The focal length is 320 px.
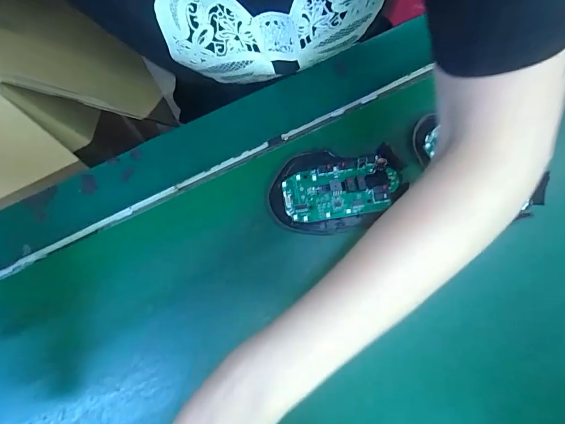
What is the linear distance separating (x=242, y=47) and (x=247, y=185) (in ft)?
0.35

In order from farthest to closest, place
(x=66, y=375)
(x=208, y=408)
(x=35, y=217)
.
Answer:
(x=35, y=217), (x=66, y=375), (x=208, y=408)

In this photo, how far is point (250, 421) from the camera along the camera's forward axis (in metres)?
0.18

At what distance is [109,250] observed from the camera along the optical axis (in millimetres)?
289

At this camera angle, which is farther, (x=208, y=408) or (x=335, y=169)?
(x=335, y=169)

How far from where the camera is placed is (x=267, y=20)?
0.827ft

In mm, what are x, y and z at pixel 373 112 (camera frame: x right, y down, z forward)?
(85, -91, 299)

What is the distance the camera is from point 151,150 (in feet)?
0.97

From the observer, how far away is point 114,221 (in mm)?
288

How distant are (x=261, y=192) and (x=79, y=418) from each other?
8.92 inches

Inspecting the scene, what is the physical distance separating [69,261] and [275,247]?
18.2cm

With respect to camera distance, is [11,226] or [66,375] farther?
[11,226]

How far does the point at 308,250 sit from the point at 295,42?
0.533ft

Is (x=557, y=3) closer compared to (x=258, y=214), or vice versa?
(x=557, y=3)

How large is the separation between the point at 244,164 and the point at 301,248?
91 millimetres

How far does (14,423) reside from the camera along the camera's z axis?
0.800ft

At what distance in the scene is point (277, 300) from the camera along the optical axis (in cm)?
26.5

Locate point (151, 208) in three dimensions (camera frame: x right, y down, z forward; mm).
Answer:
(-114, -2, 288)

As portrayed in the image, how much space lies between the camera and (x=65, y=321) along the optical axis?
276 millimetres

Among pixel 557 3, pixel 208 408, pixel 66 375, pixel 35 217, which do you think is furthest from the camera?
pixel 35 217

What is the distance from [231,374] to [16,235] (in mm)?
233

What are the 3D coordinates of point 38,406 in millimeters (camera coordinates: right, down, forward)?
(-189, 151, 249)

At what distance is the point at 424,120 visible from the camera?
0.28m
